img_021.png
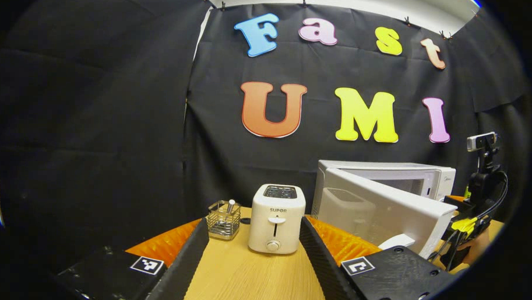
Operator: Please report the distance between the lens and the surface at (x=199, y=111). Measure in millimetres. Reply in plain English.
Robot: Looks like 831 millimeters.
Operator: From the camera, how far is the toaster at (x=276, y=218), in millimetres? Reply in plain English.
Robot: It's about 370 millimeters away.
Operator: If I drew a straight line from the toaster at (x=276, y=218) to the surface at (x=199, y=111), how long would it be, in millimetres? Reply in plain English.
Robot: Straight line: 680 millimeters.
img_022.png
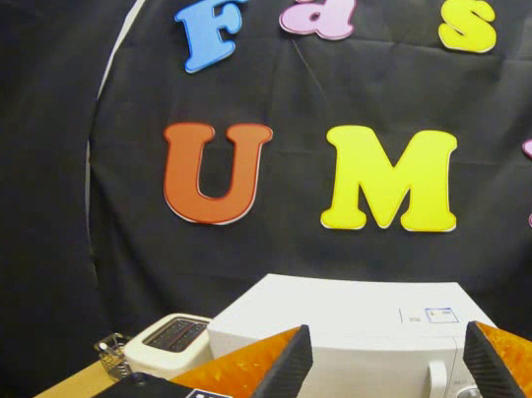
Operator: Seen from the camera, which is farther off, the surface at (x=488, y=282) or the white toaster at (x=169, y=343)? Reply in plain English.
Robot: The more distant is the surface at (x=488, y=282).
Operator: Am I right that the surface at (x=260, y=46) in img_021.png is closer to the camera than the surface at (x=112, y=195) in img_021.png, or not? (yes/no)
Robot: no
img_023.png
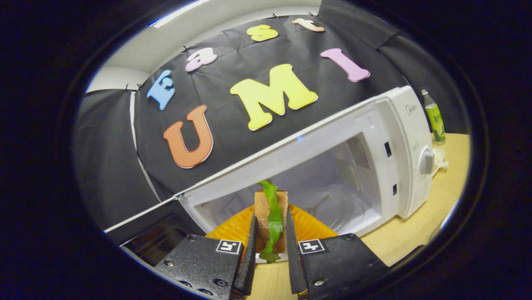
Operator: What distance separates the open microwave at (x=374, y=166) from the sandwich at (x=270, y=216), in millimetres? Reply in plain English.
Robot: Just about 156 millimeters.
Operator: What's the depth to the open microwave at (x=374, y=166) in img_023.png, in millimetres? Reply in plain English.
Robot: The camera is 142 millimeters from the open microwave at (x=374, y=166) in img_023.png.
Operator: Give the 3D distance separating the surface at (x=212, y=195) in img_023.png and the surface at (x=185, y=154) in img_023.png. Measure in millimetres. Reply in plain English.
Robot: Roughly 575 millimeters in a straight line.
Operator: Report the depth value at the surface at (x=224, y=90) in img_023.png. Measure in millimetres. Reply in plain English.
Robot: It's roughly 593 millimeters from the lens.
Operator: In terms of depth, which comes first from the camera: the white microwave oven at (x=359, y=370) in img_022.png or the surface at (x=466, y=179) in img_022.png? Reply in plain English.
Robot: Should be the white microwave oven at (x=359, y=370) in img_022.png.
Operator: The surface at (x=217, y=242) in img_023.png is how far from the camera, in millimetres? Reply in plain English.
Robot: Close to 62 millimeters.
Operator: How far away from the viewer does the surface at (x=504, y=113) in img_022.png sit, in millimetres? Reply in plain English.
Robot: The surface at (x=504, y=113) in img_022.png sits about 651 millimeters away.
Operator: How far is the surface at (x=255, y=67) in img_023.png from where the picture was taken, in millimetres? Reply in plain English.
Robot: 572 millimeters.
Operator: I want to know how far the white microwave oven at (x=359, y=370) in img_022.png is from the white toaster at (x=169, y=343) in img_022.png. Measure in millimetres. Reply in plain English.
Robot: ~329 millimeters
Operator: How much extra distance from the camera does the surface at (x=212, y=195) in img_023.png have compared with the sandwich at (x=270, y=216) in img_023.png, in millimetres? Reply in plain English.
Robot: Around 49 millimeters deeper.
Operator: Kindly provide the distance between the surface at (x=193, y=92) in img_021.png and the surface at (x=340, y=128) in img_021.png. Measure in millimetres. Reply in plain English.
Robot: The distance is about 744 millimeters.
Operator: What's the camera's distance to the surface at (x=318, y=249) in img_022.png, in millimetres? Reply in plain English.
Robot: The camera is 797 millimeters from the surface at (x=318, y=249) in img_022.png.
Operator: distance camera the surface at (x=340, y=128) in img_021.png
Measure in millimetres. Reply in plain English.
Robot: Its depth is about 829 millimeters.
